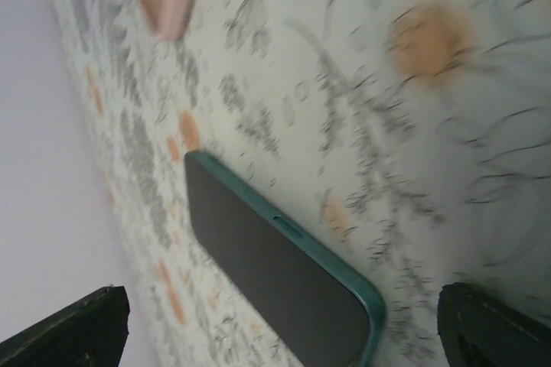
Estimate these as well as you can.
Input: Q: how far are the fingertips from the phone at (x=316, y=301)? Round it.
Output: About 5 cm.
